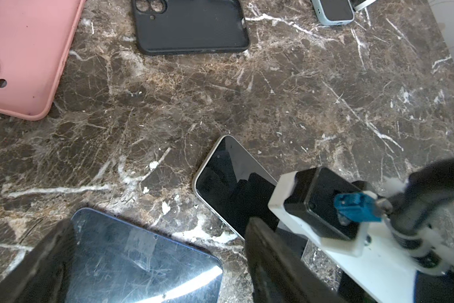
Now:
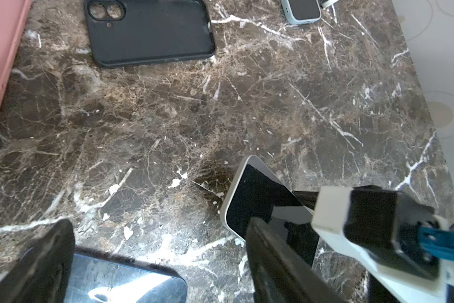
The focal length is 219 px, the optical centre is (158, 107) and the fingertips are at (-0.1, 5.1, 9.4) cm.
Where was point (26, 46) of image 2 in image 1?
[81, 32]
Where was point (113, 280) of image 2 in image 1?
[152, 249]
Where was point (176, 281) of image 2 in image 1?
[211, 260]
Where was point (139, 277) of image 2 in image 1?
[176, 250]
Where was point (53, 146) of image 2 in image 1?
[101, 120]
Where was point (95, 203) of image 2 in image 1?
[137, 176]
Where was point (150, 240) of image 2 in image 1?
[186, 218]
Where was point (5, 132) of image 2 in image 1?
[62, 104]
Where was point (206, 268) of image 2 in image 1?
[240, 253]
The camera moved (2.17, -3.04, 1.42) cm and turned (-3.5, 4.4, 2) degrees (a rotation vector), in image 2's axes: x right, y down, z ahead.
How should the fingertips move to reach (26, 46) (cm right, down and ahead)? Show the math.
In image 1: (81, 32)
Lens distortion: small
Without the rotation = (81, 32) rotated by (3.5, -4.4, -2) degrees = (56, 17)
Shift in x = 56 - 26 = 30 px
Pixels from centre = 56 - 158 = -102 px
Depth = (focal length · move right - pixels from centre · move ahead) / shift = (219 · 2.17 - (-102) · 1.42) / 30 = (475.23 - (-144.84)) / 30 = 620.07 / 30 = 20.7 cm
Right of the camera ≈ -12.5 cm
Down from the camera ≈ -5.4 cm
Offset = (right, down, depth) - fingertips = (-12.5, -5.4, 20.7) - (-0.1, 5.1, 9.4) = (-12.4, -10.5, 11.3) cm
If I closed now, would that point be between the fingertips? no
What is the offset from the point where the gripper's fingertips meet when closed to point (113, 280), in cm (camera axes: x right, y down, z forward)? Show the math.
In image 1: (152, 249)
Lens distortion: small
Without the rotation = (152, 249) rotated by (3.5, -4.4, -2) degrees = (140, 232)
Shift in y = 232 - 280 = -48 px
Pixels from centre = 232 - 107 = 125 px
Depth = (focal length · move down - pixels from centre · move ahead) / shift = (219 · (-3.04) - 125 · 1.42) / (-48) = (-665.76 - 177.5) / (-48) = -843.26 / (-48) = 17.6 cm
Right of the camera ≈ -3.7 cm
Down from the camera ≈ 13.0 cm
Offset = (right, down, depth) - fingertips = (-3.7, 13.0, 17.6) - (-0.1, 5.1, 9.4) = (-3.6, 7.9, 8.2) cm
If I closed now, would that point be between the fingertips? no
